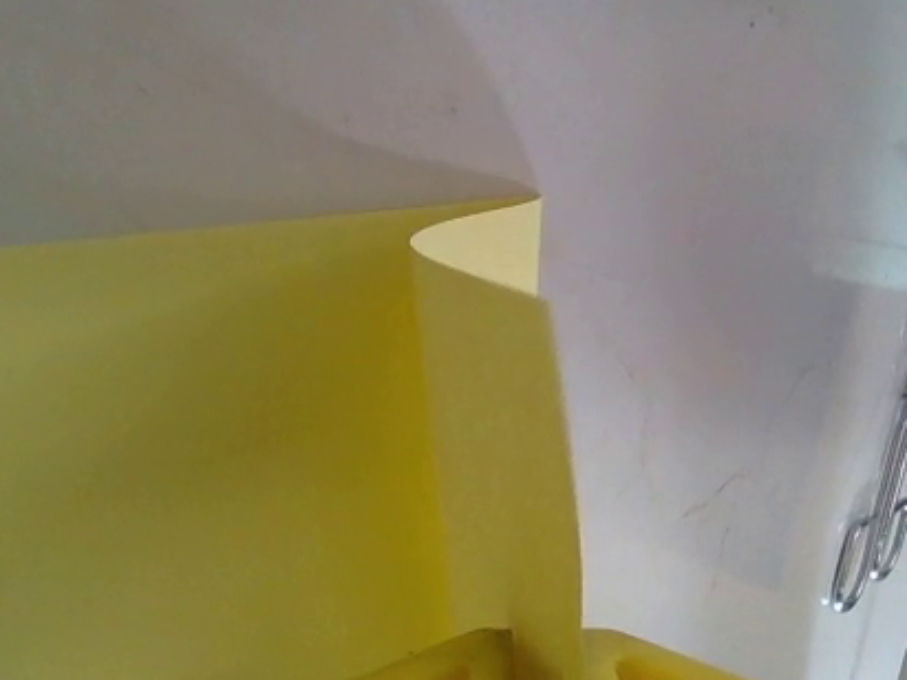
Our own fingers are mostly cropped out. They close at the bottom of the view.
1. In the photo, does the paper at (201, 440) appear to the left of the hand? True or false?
true
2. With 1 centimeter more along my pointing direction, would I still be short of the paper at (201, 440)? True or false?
true
